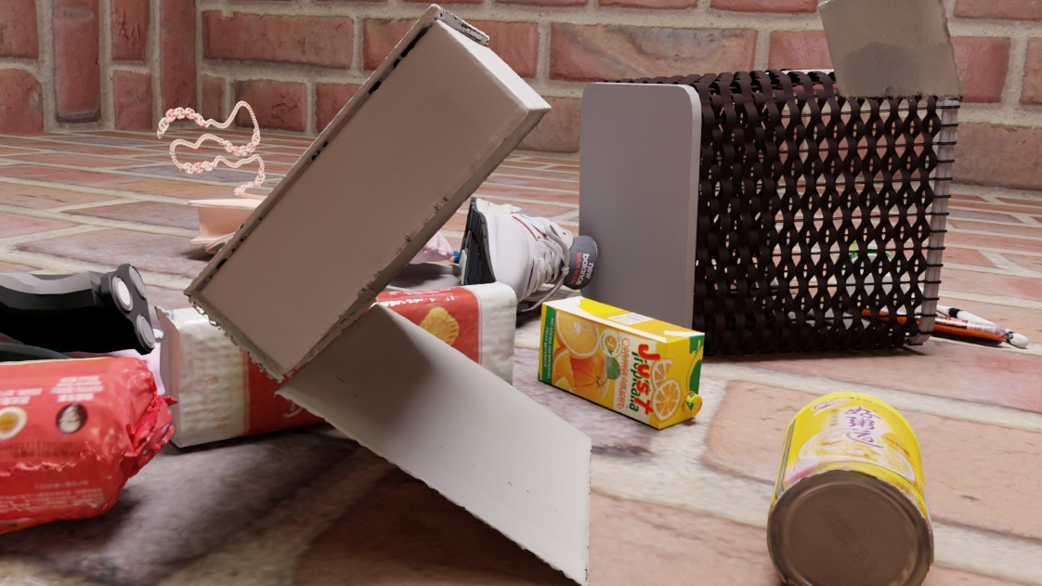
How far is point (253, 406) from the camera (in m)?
0.516
